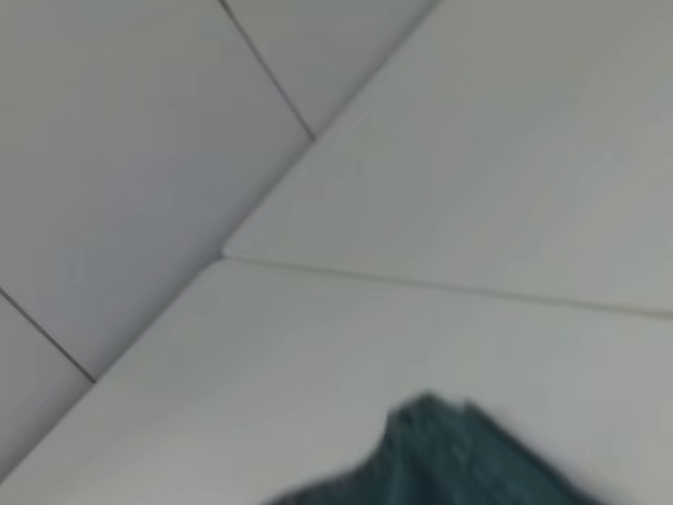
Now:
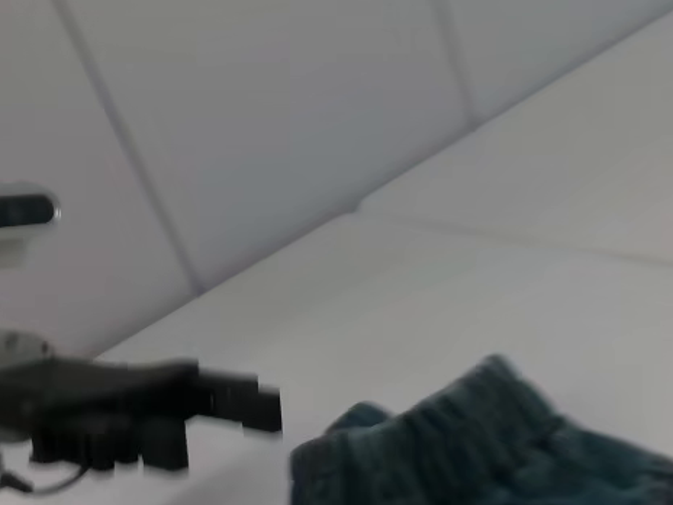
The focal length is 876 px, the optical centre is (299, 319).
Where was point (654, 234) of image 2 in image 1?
[507, 263]
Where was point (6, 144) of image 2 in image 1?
out of view
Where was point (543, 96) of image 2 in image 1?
[370, 91]
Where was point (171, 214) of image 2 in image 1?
[37, 318]
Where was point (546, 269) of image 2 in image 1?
[416, 316]
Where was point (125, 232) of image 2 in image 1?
out of view
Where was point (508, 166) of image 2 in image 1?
[355, 186]
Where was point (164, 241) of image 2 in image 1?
[38, 346]
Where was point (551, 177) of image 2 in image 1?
[399, 198]
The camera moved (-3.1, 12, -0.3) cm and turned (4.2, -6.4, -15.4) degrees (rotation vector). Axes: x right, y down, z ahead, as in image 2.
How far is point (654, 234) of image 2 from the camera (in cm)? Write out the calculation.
In image 1: (507, 263)
Lens distortion: small
Without the rotation = (507, 263) rotated by (-4.2, 6.4, 15.4) degrees = (612, 398)
Parallax in y = 398 - 234 = 164 px
Pixels from centre = 398 - 319 = 79 px
Depth = (focal length · move down - pixels from centre · move ahead) / parallax = (876 · 12 - 79 · (-0.3)) / 164 = (10512 - (-23.7)) / 164 = 10535.7 / 164 = 64.2 cm
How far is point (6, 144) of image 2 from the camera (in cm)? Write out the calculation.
In image 1: out of view, so can't triangulate
Estimated depth ≈ 85.1 cm
